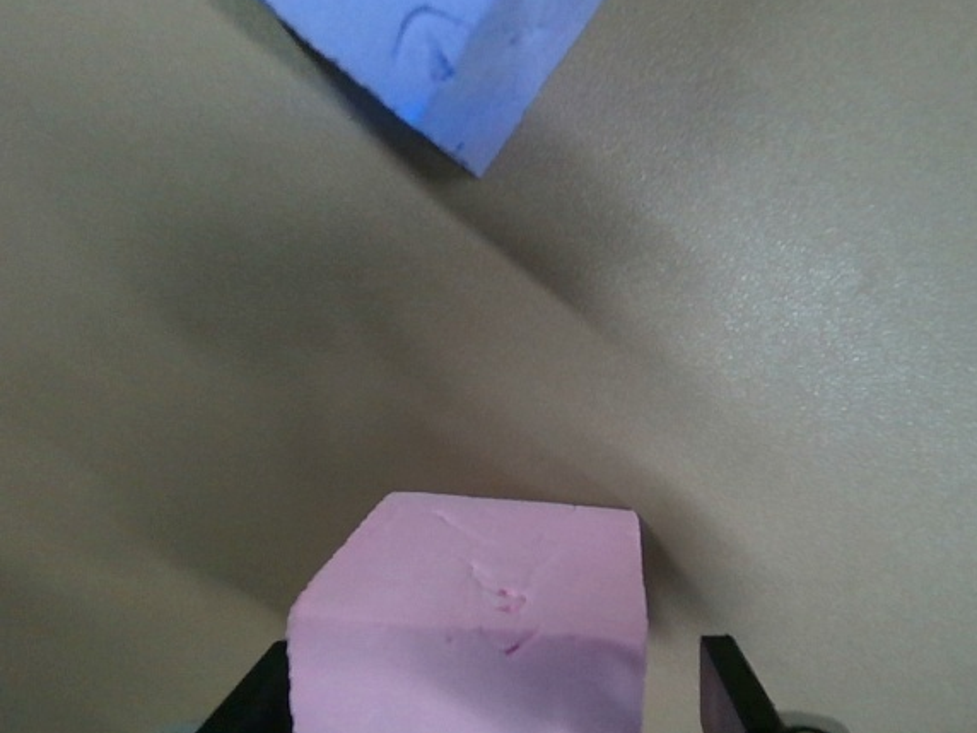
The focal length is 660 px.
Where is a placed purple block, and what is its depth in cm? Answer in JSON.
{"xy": [456, 62], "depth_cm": 9.5}
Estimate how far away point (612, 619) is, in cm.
11.0
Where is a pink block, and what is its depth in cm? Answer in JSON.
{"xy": [468, 638], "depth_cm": 10.5}
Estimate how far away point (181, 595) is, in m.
0.18
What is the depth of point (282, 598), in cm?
17.6
